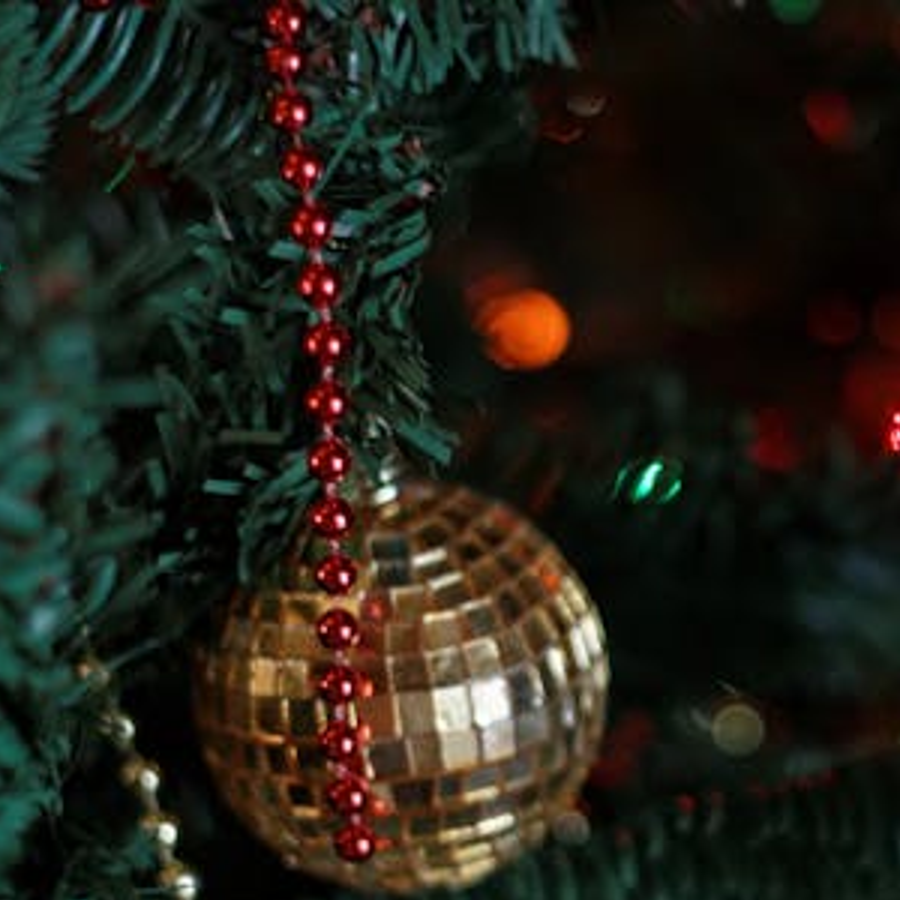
Would the gold ornament ball at [430, 700] go between two walls 80 millimeters apart? Answer yes or no.
Yes
